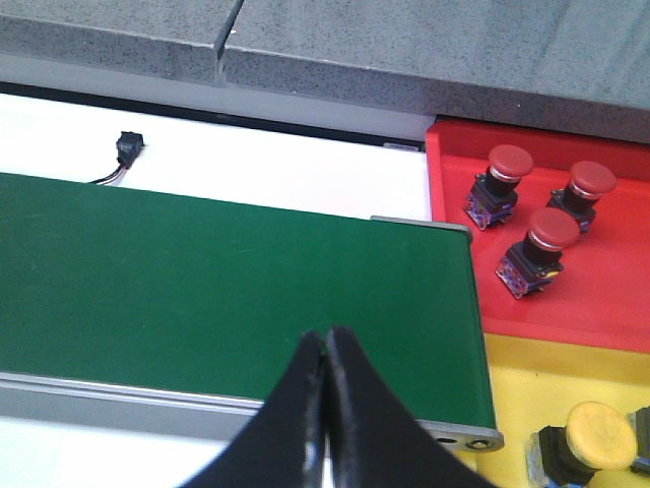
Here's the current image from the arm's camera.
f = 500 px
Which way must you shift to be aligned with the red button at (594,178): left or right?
Right
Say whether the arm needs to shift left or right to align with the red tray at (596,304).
Right
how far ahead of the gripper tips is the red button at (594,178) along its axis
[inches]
12.3 inches
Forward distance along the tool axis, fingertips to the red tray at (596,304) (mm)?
284 millimetres
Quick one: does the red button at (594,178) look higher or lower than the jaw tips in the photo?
Higher
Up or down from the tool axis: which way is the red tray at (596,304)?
Down
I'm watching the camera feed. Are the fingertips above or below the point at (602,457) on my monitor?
Above
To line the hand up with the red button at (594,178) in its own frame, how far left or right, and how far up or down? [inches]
8.7 inches right and 1.4 inches down
